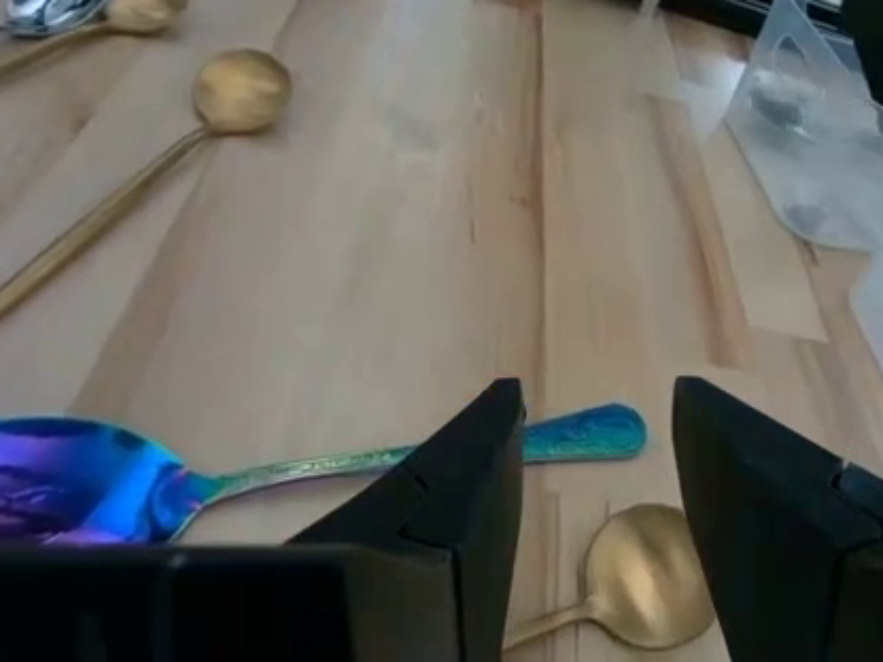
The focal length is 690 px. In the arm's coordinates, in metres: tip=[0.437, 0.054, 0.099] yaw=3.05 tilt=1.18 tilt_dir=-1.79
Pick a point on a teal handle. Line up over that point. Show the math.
Teal handle: at (591, 433)
Spot straight below the gripper: (460, 640)
Error right in the image: about 0.038 m
Error up in the image: about 0.069 m
Image right, in the arm's axes = (cos(yaw), sin(yaw)) = (cos(3.05), sin(3.05)) = (-0.996, 0.091)
Image up, in the arm's axes = (-sin(yaw), cos(yaw)) = (-0.091, -0.996)
Move = error right * image right + error up * image up = 0.038 * (-0.996, 0.091) + 0.069 * (-0.091, -0.996) = (-0.044, -0.065) m
Goal = tip + move = (0.437, 0.054) + (-0.044, -0.065) = (0.393, -0.011) m
Length of the move = sqrt((-0.044)^2 + (-0.065)^2) = 0.078 m
Lined up before moving (within 0.02 m)? 0.078 >= 0.02, so no
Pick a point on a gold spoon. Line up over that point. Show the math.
Gold spoon: at (644, 576)
Spot straight below the gripper: (460, 640)
Error right in the image: about 0.049 m
Error up in the image: about 0.018 m
Image right, in the arm's axes = (cos(yaw), sin(yaw)) = (cos(3.05), sin(3.05)) = (-0.996, 0.091)
Image up, in the arm's axes = (-sin(yaw), cos(yaw)) = (-0.091, -0.996)
Move = error right * image right + error up * image up = 0.049 * (-0.996, 0.091) + 0.018 * (-0.091, -0.996) = (-0.050, -0.013) m
Goal = tip + move = (0.437, 0.054) + (-0.050, -0.013) = (0.387, 0.041) m
Length of the move = sqrt((-0.050)^2 + (-0.013)^2) = 0.052 m
Lined up before moving (within 0.02 m)? 0.052 >= 0.02, so no
